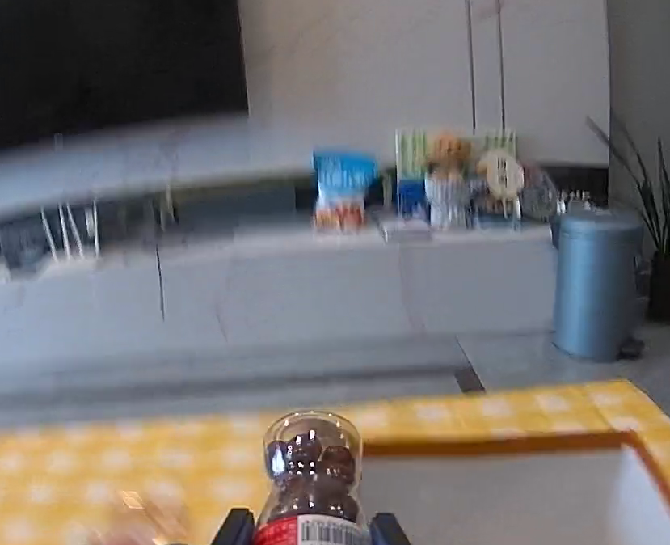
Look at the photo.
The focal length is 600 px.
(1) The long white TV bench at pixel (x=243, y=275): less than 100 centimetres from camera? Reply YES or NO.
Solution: NO
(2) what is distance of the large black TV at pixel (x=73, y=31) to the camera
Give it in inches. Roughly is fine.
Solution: About 65 inches.
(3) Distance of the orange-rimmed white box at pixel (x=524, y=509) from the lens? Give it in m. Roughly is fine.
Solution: The orange-rimmed white box at pixel (x=524, y=509) sits about 0.36 metres away.
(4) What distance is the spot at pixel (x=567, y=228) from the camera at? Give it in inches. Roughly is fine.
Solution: Roughly 63 inches from the viewpoint.
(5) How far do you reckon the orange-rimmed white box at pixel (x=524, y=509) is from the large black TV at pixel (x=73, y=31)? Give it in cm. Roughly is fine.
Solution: Roughly 183 centimetres in a straight line.
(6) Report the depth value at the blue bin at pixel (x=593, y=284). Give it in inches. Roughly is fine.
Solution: About 62 inches from the camera.
